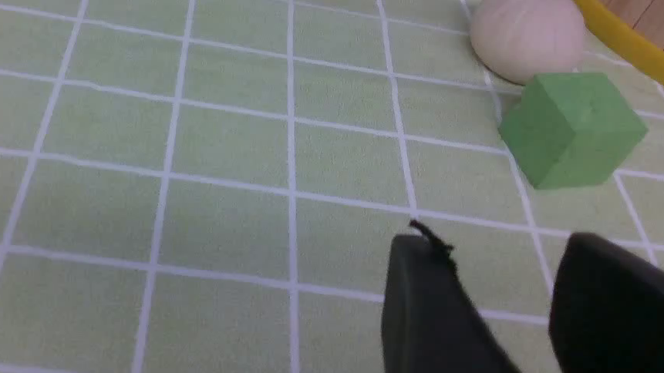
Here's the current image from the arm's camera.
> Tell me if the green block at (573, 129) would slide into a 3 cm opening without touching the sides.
no
